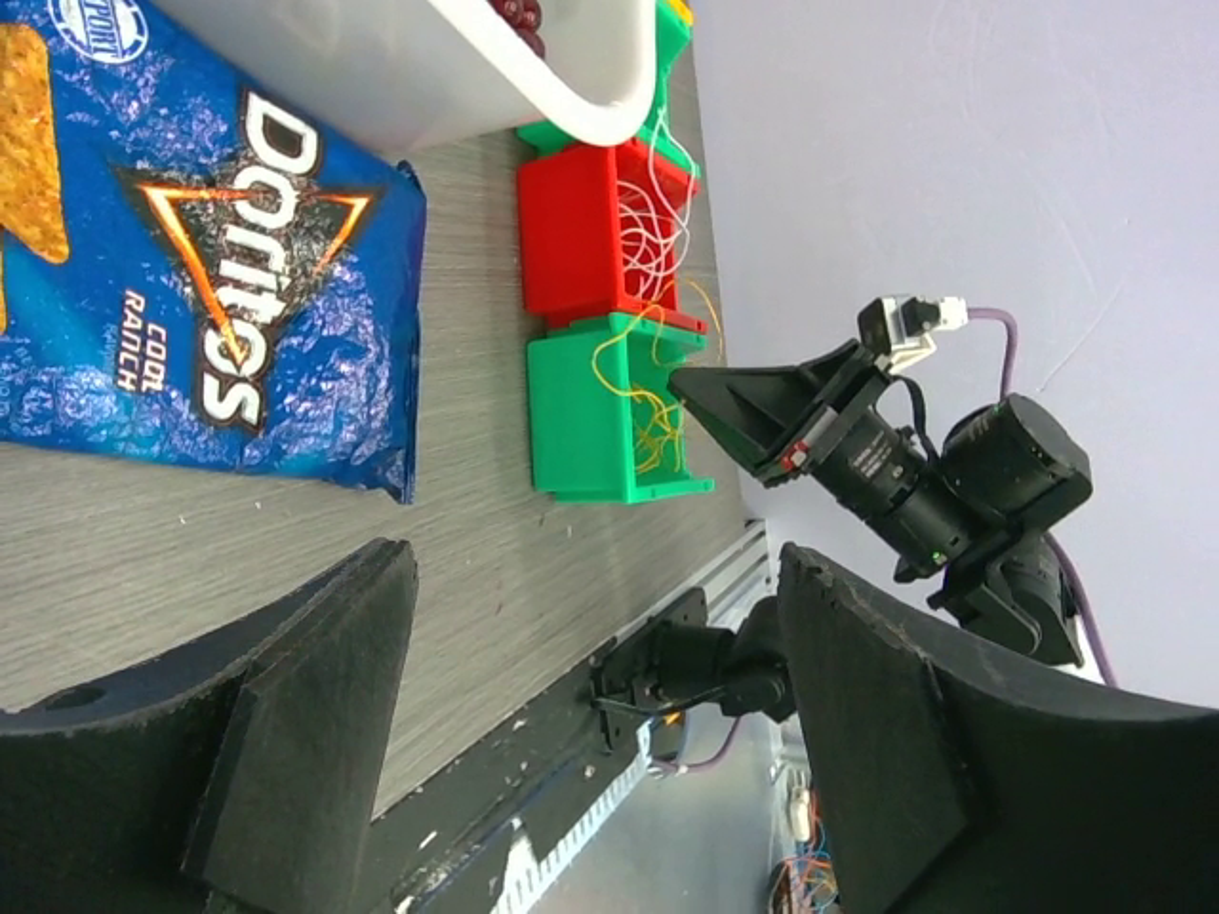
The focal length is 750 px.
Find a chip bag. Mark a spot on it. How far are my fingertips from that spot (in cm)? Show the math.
Where the fingertips would meet: at (594, 552), depth ≈ 14.9 cm
Chip bag: at (210, 258), depth ≈ 29.2 cm
Forward = object depth − fingertip depth = 29.2 − 14.9 = 14.3 cm
Right of the fingertips ≈ -15.4 cm
Down from the fingertips ≈ -9.8 cm
Total distance = √(forward² + right² + down²) = √(14.3² + (-15.4)² + (-9.8)²) = 23.2 cm
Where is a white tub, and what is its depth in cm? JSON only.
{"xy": [408, 75], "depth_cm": 29.2}
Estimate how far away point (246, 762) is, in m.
0.078
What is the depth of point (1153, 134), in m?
0.656
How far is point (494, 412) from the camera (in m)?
0.477
